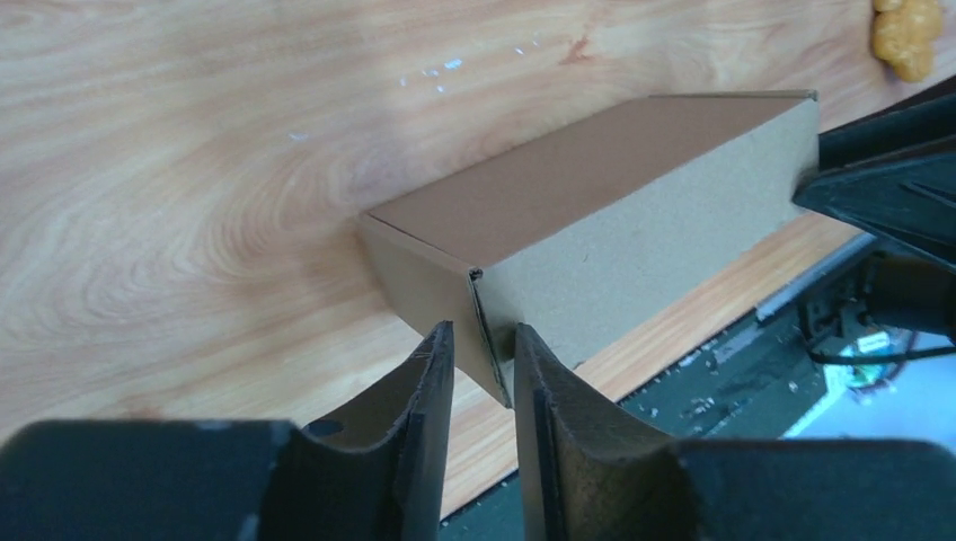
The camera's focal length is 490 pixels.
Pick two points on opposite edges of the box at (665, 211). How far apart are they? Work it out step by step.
Real size ≈ 19.0 cm
Edge pixels: (407, 321), (816, 147)
Size in the image = sqrt((816 - 407)^2 + (321 - 147)^2) = 444 px
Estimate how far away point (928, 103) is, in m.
0.20
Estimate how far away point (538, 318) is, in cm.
15.0
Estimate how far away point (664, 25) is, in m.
0.29
